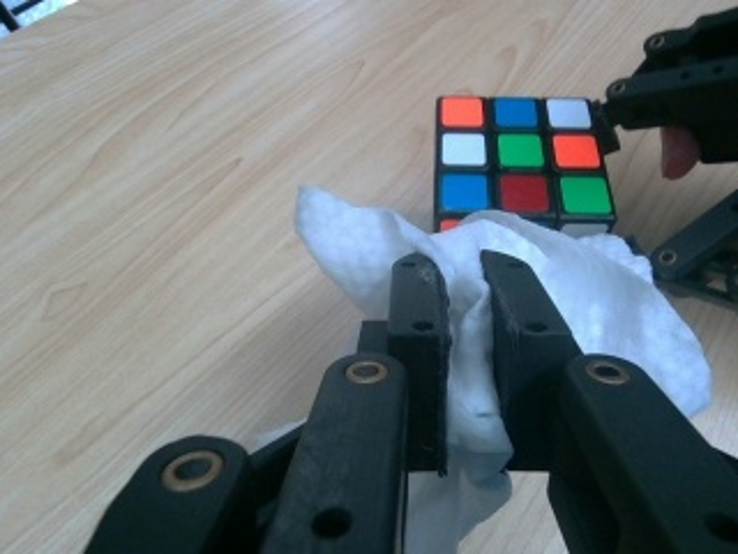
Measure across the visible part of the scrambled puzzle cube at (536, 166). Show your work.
True size ≈ 5.8 cm
Edge pixels: (437, 166), (603, 166)
Apparent size = 603 − 437 = 166 px
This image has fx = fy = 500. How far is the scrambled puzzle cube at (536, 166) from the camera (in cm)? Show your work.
Distance from the camera = focal length × true size ÷ apparent size = 500 × 5.8 ÷ 166 = 17.5 cm
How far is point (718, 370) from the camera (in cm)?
19.8
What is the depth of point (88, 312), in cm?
20.7
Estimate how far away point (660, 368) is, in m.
0.09
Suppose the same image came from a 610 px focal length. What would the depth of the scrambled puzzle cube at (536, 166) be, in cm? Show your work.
Distance from the camera = focal length × true size ÷ apparent size = 610 × 5.8 ÷ 166 = 21.3 cm
